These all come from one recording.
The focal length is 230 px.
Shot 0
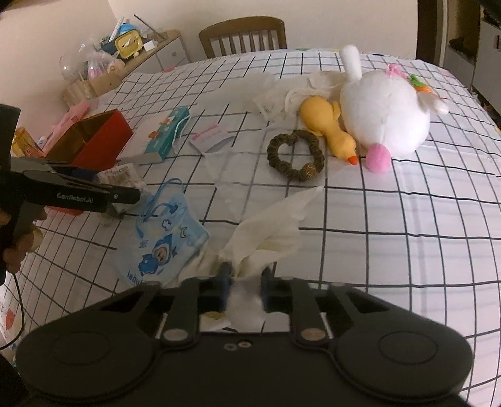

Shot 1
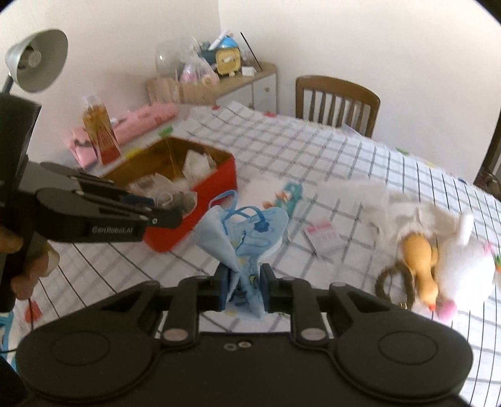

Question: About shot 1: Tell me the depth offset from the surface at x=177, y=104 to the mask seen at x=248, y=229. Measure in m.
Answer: -0.604 metres

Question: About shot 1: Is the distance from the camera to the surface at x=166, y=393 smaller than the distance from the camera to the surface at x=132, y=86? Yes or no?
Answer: yes

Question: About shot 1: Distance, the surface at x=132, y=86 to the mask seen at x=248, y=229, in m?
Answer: 0.912 metres

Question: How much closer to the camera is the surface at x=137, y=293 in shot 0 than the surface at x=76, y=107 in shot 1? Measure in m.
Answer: 0.497 metres

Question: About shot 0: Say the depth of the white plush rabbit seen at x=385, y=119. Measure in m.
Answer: 0.176 metres

